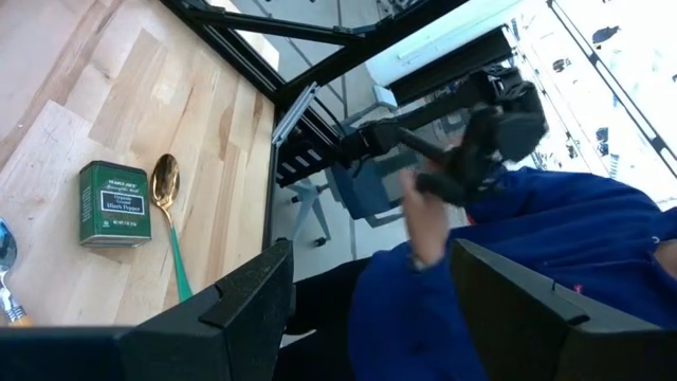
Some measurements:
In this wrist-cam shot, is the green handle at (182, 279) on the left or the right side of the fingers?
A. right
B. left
B

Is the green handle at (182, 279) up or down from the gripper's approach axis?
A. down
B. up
A

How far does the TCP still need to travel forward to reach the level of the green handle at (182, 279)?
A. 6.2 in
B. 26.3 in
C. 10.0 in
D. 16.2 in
C

